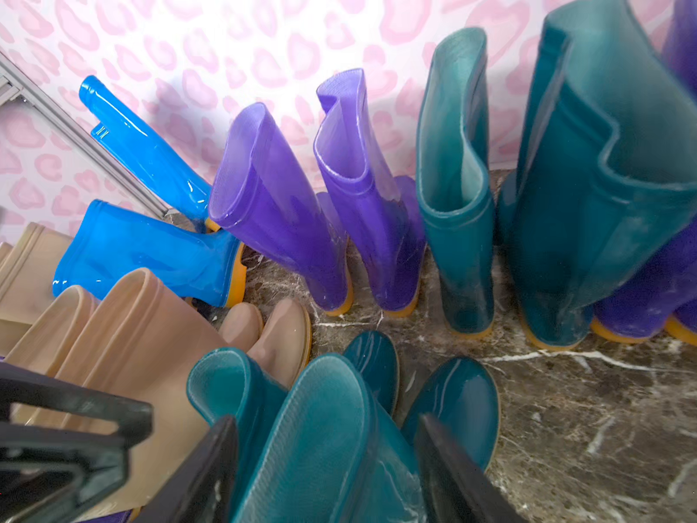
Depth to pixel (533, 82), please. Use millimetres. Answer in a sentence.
Looking through the camera, pixel (533, 82) is about 243 millimetres away.
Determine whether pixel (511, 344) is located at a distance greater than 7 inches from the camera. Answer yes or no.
Yes
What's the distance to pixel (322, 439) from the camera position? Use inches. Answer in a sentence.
The camera is separated from pixel (322, 439) by 5.1 inches.
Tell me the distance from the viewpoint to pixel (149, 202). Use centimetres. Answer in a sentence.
Relative to the camera, pixel (149, 202) sits at a depth of 83.7 centimetres.
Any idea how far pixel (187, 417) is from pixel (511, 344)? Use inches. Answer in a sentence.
The straight-line distance between pixel (187, 417) and pixel (511, 344) is 14.5 inches.
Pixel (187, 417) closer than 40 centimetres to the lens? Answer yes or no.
Yes
